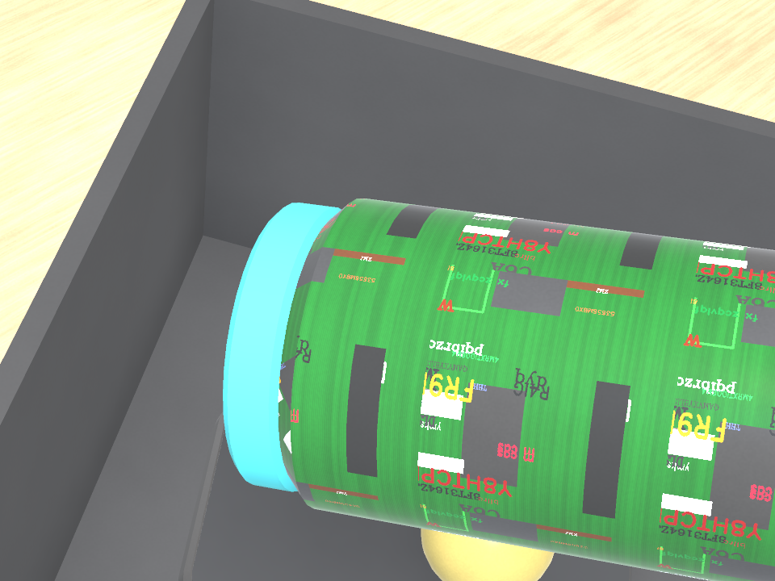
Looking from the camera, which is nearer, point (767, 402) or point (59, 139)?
point (767, 402)

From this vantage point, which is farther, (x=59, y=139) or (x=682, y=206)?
(x=59, y=139)

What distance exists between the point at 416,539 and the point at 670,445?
0.125m

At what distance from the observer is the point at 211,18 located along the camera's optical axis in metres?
0.458

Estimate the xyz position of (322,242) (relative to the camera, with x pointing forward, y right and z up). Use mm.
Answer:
(371, -16, 12)

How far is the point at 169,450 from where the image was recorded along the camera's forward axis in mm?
485

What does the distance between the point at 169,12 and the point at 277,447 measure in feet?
0.975

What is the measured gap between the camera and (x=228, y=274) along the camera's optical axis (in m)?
0.533

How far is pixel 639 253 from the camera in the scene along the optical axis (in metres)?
0.359

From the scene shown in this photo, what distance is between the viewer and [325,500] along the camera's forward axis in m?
0.378

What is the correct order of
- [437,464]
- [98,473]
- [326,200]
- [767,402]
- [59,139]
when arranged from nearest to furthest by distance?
[767,402]
[437,464]
[98,473]
[326,200]
[59,139]

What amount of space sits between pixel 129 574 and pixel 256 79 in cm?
16.2

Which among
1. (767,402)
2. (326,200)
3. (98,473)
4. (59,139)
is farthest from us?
(59,139)

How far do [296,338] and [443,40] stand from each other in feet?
0.435

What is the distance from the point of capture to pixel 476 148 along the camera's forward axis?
18.73 inches

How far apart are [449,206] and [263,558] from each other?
144 mm

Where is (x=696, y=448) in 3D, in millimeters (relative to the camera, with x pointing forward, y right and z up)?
(336, 70, -36)

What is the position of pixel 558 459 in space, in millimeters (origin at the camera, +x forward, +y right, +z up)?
(345, 40, -40)

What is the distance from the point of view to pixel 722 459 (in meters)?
0.334

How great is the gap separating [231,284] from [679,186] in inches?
6.48

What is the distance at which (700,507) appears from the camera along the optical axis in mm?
340

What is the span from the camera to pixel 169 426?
49.1cm

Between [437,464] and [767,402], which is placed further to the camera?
[437,464]
